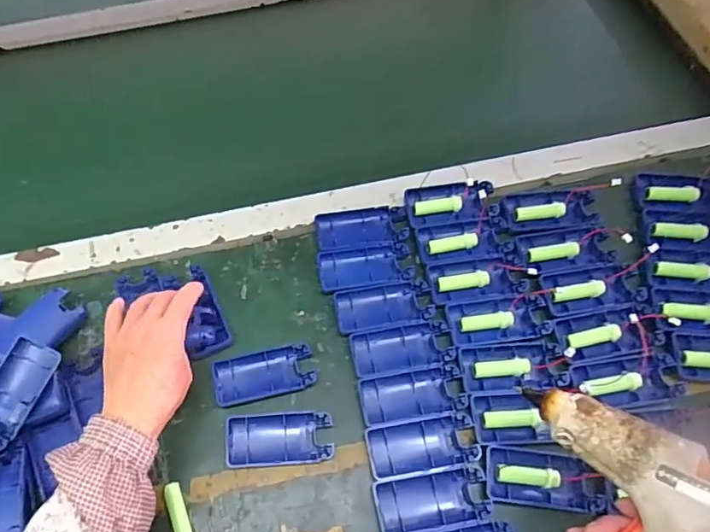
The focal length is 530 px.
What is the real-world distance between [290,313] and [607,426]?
28.7cm

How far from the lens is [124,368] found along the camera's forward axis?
1.344 feet

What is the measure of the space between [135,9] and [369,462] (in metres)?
0.682

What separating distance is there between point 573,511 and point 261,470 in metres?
0.263

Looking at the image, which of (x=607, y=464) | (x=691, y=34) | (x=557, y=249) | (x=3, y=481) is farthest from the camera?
(x=691, y=34)

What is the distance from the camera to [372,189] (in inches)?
23.25

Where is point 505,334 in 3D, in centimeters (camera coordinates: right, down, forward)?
(14.0, 6.6, 51.7)

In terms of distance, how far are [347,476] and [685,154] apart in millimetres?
511

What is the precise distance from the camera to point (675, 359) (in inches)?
20.06

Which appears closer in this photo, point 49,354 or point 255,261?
point 49,354

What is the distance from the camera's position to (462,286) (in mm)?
533

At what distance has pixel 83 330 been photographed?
500mm

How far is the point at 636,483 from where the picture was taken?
35.1 cm

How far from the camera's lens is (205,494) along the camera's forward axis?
0.438 m

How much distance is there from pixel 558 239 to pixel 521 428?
20.0 centimetres

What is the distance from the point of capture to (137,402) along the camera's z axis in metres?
0.394

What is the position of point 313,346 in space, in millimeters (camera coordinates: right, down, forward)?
(-42, 79, 508)

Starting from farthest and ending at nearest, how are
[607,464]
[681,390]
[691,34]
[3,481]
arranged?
[691,34] > [681,390] > [3,481] > [607,464]

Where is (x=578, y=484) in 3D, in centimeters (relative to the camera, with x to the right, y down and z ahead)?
(18.7, 18.6, 45.8)

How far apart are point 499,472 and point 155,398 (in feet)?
0.963

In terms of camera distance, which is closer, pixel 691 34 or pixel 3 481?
pixel 3 481

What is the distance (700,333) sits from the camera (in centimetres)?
52.1
